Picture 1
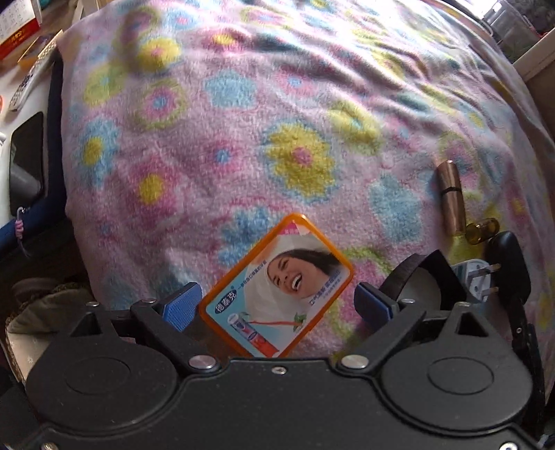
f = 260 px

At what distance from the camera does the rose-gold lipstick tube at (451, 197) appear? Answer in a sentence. The depth is 194 mm.
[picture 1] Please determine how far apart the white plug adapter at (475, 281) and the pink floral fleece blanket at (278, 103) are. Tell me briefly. ~217 mm
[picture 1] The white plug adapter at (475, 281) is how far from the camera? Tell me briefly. Approximately 163 mm.
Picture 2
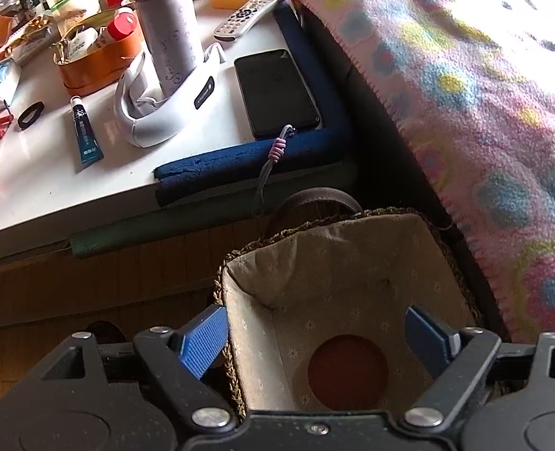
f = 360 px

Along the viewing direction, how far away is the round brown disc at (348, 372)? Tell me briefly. Close to 298 mm.
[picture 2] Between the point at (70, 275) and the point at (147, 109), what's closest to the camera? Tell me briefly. The point at (147, 109), it seems.
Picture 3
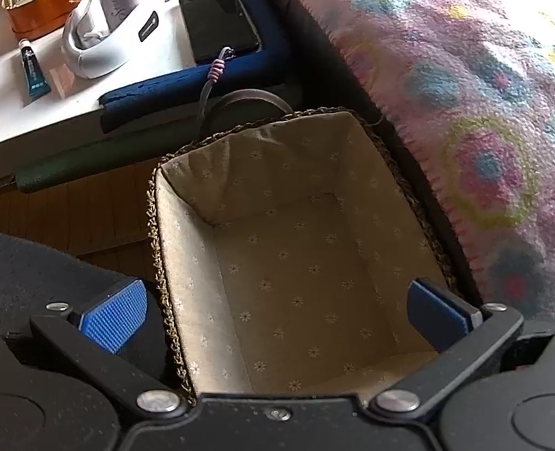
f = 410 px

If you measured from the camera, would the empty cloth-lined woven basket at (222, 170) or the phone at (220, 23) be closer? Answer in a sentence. That's the empty cloth-lined woven basket.
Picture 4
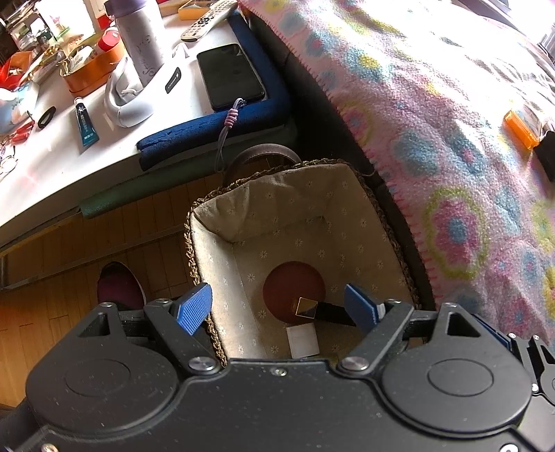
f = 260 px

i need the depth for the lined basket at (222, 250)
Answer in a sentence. I'd say 286 mm.
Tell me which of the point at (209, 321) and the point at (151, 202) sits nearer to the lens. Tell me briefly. The point at (209, 321), it seems.
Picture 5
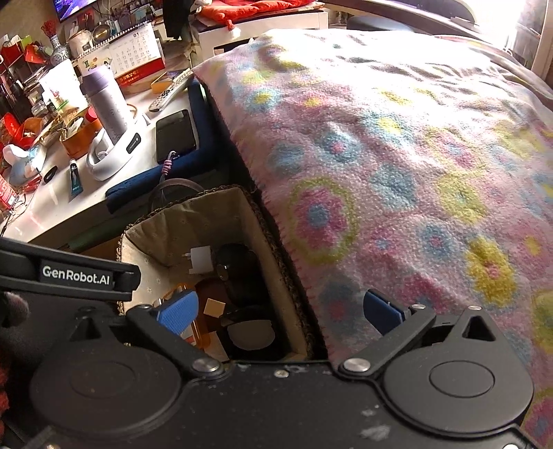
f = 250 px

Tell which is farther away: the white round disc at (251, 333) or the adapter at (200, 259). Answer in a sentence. The farther one is the adapter.
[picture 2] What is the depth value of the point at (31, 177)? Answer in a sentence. That's 384 mm.
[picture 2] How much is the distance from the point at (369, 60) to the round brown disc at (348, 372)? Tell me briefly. ~316 mm
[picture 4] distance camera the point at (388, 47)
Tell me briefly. Looks like 246 mm.
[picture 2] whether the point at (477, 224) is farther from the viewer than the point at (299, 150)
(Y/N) N
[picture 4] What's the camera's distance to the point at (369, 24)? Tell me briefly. Approximately 266 mm.
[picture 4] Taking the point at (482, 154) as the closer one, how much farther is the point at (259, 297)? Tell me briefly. By about 106 mm.
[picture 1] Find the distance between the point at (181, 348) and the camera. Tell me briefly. 65 mm.
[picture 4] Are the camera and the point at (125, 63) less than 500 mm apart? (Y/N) Y
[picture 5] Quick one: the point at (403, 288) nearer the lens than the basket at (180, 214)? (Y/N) Y
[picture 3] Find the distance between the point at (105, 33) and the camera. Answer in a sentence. Its depth is about 442 mm.
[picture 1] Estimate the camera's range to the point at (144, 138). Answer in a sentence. That's 171 mm.
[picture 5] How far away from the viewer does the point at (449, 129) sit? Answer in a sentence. I'd say 240 mm.
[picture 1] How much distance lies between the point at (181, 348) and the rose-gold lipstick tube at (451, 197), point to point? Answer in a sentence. It's about 231 mm.
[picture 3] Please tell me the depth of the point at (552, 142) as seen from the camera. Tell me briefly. Somewhere near 228 mm.
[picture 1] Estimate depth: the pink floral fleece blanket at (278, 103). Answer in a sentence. Its depth is about 192 mm.
